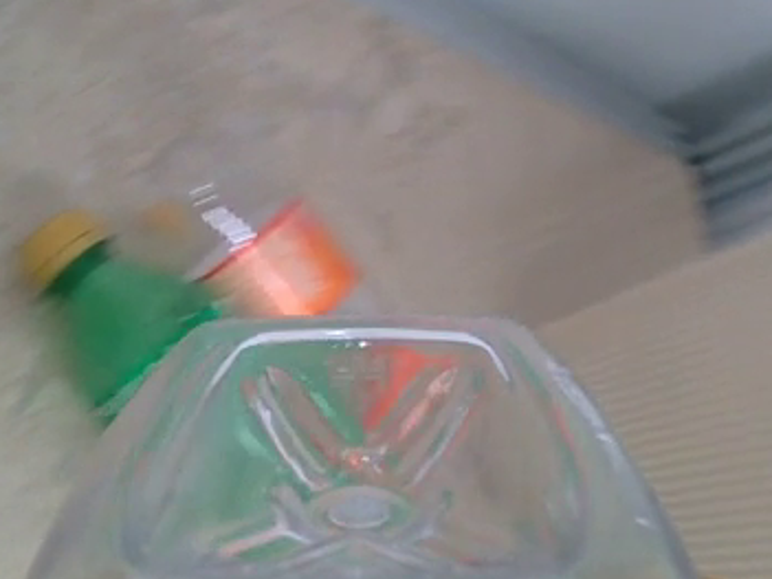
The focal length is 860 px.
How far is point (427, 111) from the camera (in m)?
0.507
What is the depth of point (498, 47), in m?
0.587
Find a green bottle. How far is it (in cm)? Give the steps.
Position in the image: (126, 309)
Endpoints: (34, 231), (158, 360)
Apparent size = √((158 - 34)² + (360 - 231)²) = 179 px
Real size ≈ 6.5 cm
Depth = focal length · real size / apparent size = 860 · 6.5 / 179 = 31.2 cm
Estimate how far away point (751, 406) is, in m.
0.320
